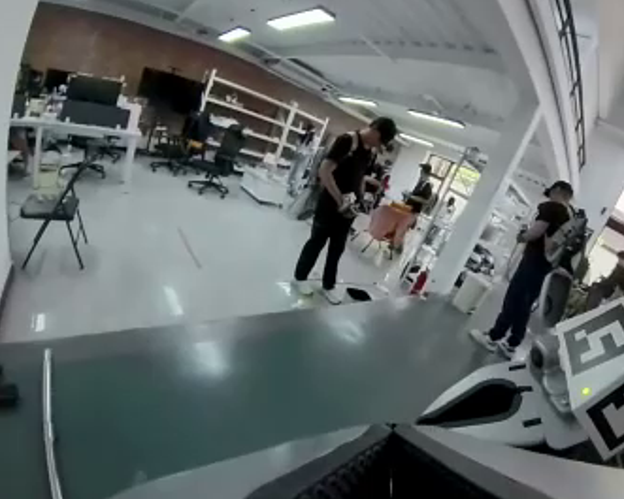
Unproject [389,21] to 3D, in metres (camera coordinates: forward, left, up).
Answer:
(2.766, -0.718, 2.625)

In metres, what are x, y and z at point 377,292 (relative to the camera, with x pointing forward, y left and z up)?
(3.177, -0.745, -0.496)

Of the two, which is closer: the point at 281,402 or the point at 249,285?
the point at 281,402

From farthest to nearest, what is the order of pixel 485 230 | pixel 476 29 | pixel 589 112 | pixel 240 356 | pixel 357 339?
pixel 589 112
pixel 485 230
pixel 476 29
pixel 357 339
pixel 240 356

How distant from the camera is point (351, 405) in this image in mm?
1201

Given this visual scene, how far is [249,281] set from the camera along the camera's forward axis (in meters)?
2.661

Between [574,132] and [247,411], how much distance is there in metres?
5.080

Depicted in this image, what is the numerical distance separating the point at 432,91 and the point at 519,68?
253.0 centimetres

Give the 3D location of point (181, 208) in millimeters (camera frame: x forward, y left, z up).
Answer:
(3840, 1735, 564)

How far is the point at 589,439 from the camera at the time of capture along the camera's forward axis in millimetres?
99

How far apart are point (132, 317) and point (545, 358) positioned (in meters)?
2.127

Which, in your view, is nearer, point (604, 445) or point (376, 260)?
point (604, 445)

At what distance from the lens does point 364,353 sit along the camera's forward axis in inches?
63.51

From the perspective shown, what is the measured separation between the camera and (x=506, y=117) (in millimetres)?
3620

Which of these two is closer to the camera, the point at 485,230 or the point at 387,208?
the point at 485,230

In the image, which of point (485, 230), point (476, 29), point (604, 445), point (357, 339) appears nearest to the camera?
point (604, 445)

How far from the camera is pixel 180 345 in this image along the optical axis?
1.275 m

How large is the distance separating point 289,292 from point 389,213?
2295 mm

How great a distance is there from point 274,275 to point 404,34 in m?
3.152

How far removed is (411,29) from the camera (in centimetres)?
271.7

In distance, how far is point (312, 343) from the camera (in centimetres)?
157.3

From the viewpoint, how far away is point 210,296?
7.384ft

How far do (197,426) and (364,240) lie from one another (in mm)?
4263
